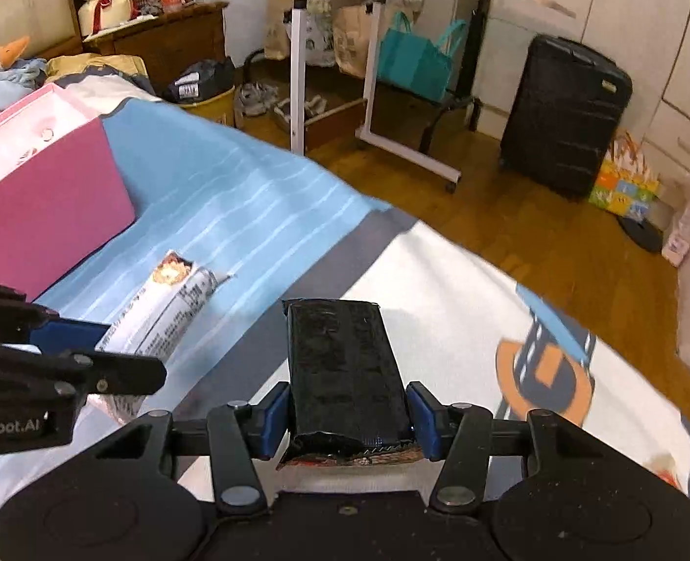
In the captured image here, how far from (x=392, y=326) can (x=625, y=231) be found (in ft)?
4.359

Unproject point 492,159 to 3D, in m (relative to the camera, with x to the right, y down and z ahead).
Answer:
(0.552, -0.463, 1.240)

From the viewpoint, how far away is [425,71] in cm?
106.5

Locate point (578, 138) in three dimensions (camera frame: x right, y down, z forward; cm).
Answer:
(76.1, -48.5, 95.5)

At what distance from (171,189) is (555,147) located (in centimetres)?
119.3

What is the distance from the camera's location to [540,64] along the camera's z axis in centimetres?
87.8

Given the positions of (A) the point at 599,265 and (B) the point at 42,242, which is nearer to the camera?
(B) the point at 42,242

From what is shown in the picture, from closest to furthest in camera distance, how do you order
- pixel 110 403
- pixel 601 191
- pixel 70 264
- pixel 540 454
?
pixel 540 454
pixel 110 403
pixel 70 264
pixel 601 191

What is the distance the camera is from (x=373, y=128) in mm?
1270

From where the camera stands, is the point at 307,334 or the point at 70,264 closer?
the point at 307,334

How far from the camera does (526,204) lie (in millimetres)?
1079

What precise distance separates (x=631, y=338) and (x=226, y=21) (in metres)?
1.930

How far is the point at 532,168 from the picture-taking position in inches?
44.83

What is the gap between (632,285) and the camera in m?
0.892

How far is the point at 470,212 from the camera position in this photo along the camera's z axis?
1.017 metres

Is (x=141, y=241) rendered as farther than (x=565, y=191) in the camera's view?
No

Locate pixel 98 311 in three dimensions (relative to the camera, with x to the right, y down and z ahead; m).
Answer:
(-0.184, 0.019, 0.226)

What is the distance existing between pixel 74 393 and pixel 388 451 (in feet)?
0.354

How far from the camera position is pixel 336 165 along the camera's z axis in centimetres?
111.8

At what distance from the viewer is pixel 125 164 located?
1.132 ft

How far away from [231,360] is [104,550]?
0.181 meters

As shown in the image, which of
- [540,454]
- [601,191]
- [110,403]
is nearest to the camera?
[540,454]

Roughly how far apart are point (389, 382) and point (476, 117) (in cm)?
150.0
